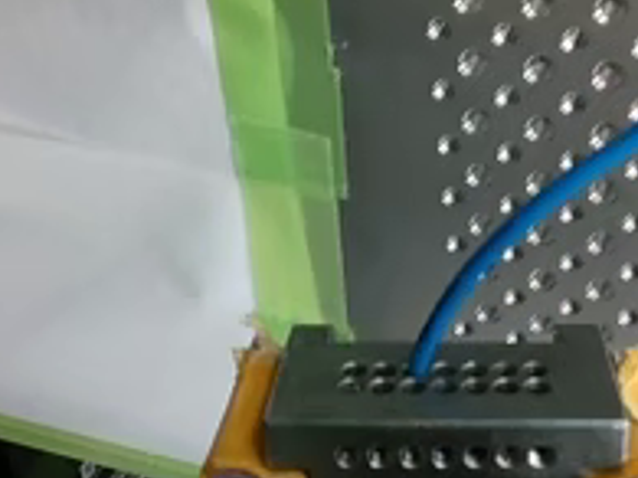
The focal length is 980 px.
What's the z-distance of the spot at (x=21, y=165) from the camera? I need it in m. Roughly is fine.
around 0.42 metres
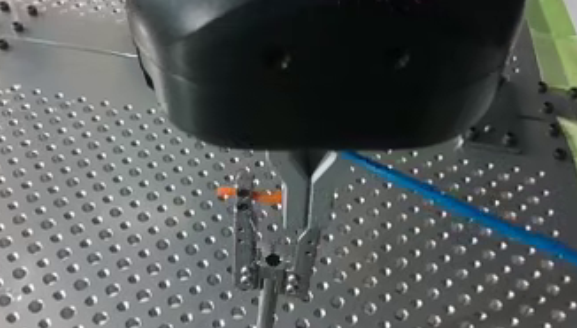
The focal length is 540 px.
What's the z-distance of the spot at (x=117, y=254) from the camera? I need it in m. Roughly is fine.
around 0.35 metres
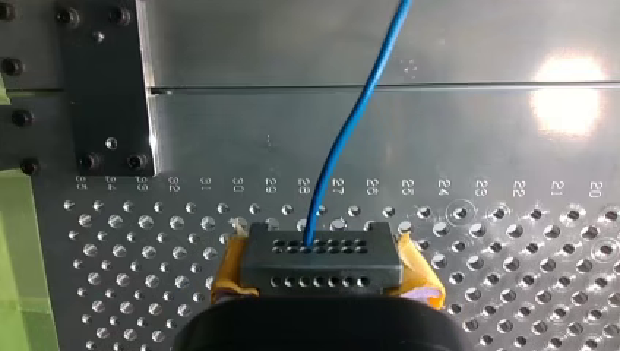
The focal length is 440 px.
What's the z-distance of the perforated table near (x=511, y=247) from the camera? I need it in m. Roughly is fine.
around 0.25 metres
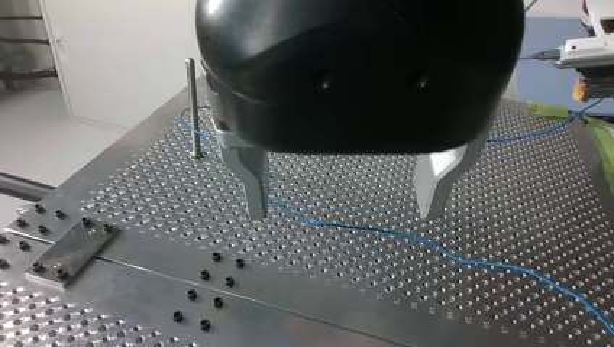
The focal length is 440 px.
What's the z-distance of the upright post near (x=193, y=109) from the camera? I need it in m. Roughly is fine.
around 0.65 metres
